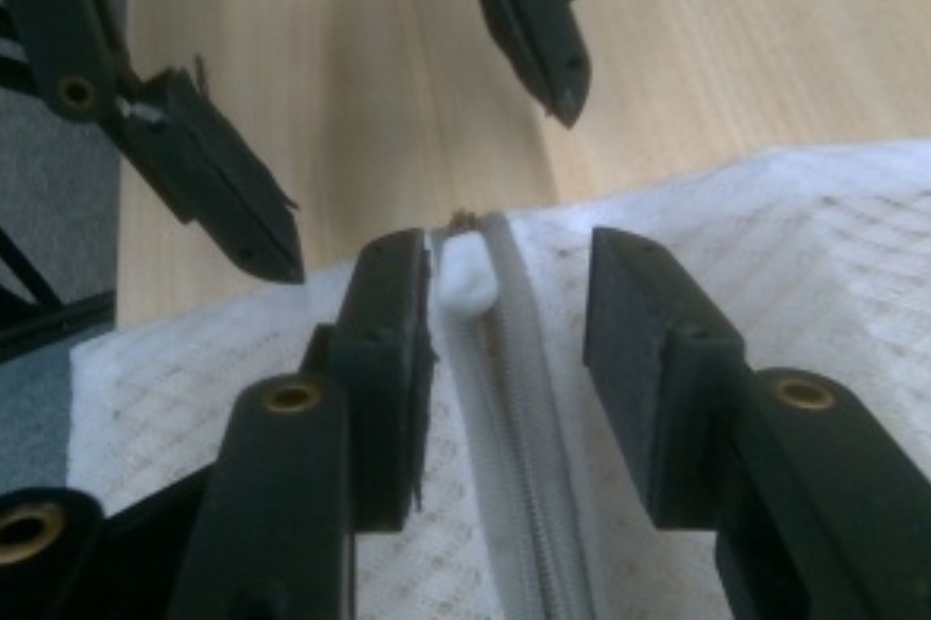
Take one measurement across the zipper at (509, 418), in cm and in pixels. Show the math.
Physical span ≈ 1.6 cm
Endpoints: (471, 426), (555, 409)
Apparent span = √((555 - 471)² + (426 - 409)²) = 86 px
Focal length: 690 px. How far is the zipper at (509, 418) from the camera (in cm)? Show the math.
Distance = focal length × physical span / apparent span = 690 × 1.6 / 86 = 12.8 cm
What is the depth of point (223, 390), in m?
0.14
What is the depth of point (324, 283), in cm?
14.8
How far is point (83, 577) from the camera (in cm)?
5.1
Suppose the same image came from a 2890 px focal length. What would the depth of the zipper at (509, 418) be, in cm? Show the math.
Distance = focal length × physical span / apparent span = 2890 × 1.6 / 86 = 53.8 cm
